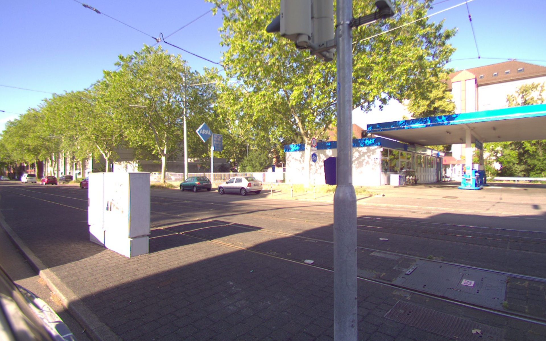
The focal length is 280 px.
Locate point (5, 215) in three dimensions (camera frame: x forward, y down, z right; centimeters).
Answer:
(1061, 166, -986)

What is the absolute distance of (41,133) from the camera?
2338 inches

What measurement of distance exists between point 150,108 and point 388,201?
26122 mm

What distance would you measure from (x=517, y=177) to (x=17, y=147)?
90.7 meters

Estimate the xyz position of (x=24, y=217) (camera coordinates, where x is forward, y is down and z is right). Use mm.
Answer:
(9883, 1611, -8499)

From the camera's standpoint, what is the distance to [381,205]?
1454 cm

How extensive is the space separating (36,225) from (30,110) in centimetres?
7577

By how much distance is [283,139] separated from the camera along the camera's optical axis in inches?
2528

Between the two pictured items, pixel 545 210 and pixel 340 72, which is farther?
pixel 545 210

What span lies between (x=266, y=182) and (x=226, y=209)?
19.8 m

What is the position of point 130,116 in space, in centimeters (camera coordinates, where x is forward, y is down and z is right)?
(3066, -559, -1497)

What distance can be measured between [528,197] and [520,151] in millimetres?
36002

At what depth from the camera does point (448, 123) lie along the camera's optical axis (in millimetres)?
19442

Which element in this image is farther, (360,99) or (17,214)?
(17,214)

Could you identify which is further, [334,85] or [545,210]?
[545,210]

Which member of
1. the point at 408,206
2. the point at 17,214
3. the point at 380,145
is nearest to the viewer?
the point at 17,214

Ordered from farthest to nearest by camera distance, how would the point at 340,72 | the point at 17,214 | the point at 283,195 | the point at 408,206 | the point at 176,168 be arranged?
the point at 176,168, the point at 283,195, the point at 408,206, the point at 17,214, the point at 340,72

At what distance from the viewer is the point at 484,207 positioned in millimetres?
12411

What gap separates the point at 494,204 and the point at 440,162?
31.3 m

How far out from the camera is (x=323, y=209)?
11.2 m

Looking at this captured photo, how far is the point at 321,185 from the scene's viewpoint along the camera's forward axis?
21.5 m

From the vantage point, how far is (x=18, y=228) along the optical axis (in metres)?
7.60

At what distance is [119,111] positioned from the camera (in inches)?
1115
